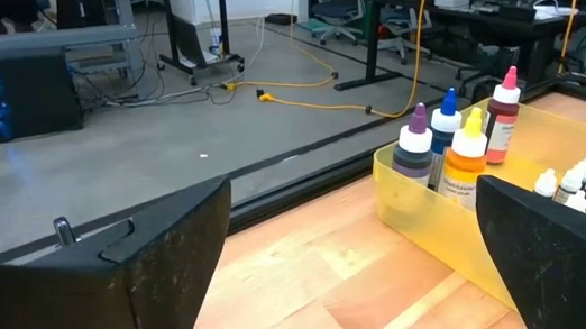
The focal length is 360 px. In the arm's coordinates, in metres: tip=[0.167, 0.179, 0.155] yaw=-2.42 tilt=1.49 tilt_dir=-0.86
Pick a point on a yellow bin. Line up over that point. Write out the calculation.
Yellow bin: pixel (555, 139)
Going straight down, the gripper lands: below the picture
Gap right in the picture ≈ 0.280 m
Gap up in the picture ≈ 0.303 m
Picture right, in the arm's axes = (cos(yaw), sin(yaw)) = (cos(-2.42), sin(-2.42)) = (-0.751, -0.661)
Picture up, in the arm's axes = (-sin(yaw), cos(yaw)) = (0.661, -0.751)
Move = gap right × picture right + gap up × picture up = 0.280 × (-0.751, -0.661) + 0.303 × (0.661, -0.751) = (-0.010, -0.413) m
Target = tip + move = (0.167, 0.179) + (-0.010, -0.413) = (0.157, -0.234) m
Distance to move = √((-0.010)² + (-0.413)²) = 0.413 m
Lined up before the move (within 0.02 m)? 0.413 ≥ 0.02, so no
